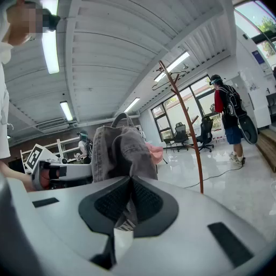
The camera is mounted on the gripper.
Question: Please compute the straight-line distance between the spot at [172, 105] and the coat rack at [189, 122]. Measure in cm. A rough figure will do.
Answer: I'd say 400 cm.

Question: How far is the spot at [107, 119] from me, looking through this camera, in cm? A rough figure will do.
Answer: I'd estimate 434 cm.

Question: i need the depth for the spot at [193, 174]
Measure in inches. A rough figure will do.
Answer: The depth is 60 in.

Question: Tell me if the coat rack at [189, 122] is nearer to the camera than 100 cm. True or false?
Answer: True

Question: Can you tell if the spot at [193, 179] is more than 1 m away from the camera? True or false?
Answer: True

